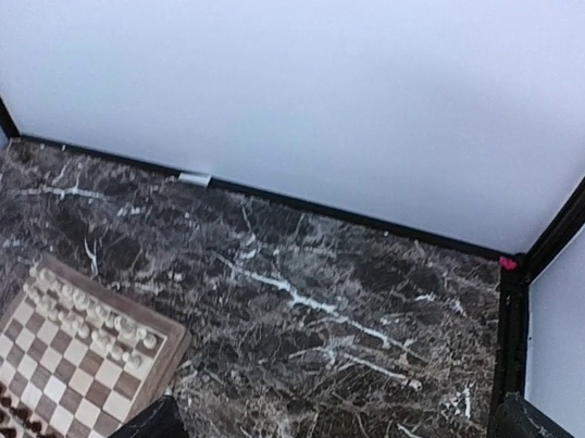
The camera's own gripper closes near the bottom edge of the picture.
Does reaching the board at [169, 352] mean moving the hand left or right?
left
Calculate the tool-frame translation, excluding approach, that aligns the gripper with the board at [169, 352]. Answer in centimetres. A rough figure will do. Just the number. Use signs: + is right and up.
(-20, -21)
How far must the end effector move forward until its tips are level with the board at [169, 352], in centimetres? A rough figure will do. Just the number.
24
